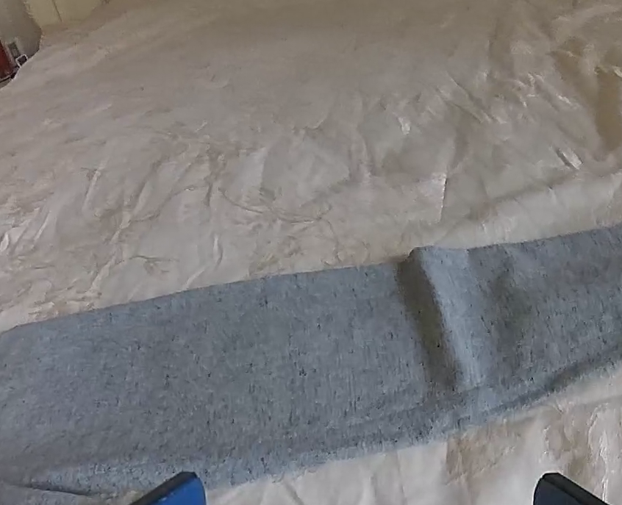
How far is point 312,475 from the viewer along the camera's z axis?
0.309 m

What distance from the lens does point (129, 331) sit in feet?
1.425

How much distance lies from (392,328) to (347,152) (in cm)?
26.0

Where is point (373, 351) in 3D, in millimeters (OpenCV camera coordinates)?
(43, 68, 368)

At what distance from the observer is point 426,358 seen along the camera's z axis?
35.6cm

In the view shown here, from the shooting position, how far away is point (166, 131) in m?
0.733

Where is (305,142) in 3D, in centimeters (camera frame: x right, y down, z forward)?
(-0.8, -12.8, 61.9)

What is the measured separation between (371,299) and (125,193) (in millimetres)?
365

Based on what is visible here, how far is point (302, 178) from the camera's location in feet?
1.828

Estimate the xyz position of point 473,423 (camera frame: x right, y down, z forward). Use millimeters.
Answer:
(100, 104, 312)

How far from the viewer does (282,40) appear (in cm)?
92.8

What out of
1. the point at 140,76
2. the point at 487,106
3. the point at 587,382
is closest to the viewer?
the point at 587,382

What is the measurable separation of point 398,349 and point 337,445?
0.272ft

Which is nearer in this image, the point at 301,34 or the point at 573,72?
the point at 573,72

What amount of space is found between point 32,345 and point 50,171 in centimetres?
37.9

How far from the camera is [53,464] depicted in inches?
13.74

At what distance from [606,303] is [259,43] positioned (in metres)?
0.787

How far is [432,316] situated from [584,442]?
142mm

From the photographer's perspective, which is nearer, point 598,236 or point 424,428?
point 424,428

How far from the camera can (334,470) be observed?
309mm

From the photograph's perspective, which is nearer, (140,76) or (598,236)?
(598,236)

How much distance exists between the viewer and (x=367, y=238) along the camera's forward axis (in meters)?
0.458

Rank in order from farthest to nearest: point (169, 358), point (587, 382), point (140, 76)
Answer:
point (140, 76) > point (169, 358) > point (587, 382)
